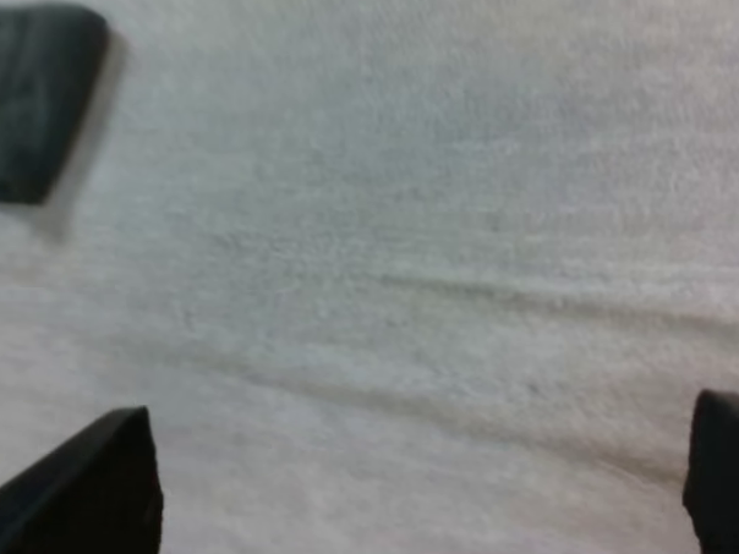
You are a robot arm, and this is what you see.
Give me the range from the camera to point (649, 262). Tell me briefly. That's 370 mm.
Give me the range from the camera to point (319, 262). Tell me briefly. That's 449 mm.
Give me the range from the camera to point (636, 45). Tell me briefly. That's 403 mm.
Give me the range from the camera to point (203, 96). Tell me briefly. That's 526 mm.
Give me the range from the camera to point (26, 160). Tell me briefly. That's 570 mm.
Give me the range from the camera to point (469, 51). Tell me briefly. That's 445 mm.
